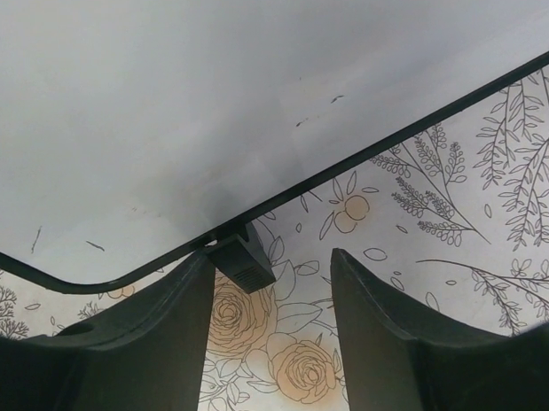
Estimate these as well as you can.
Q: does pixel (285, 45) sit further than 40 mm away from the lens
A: yes
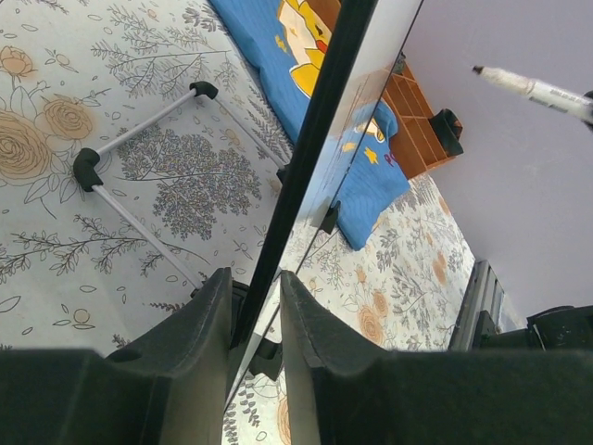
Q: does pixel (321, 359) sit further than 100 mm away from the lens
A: no
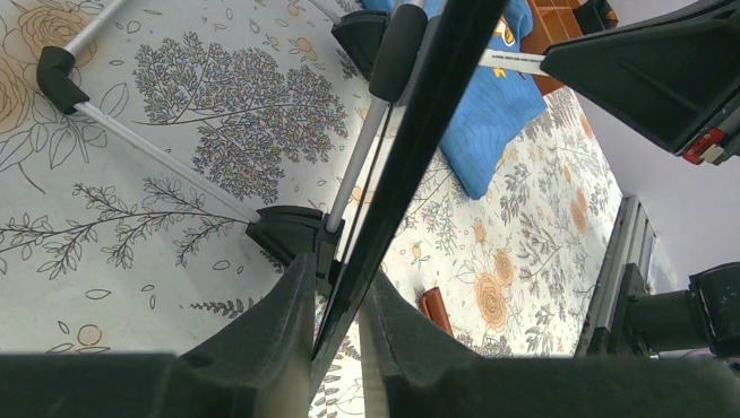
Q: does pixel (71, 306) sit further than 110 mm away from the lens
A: yes
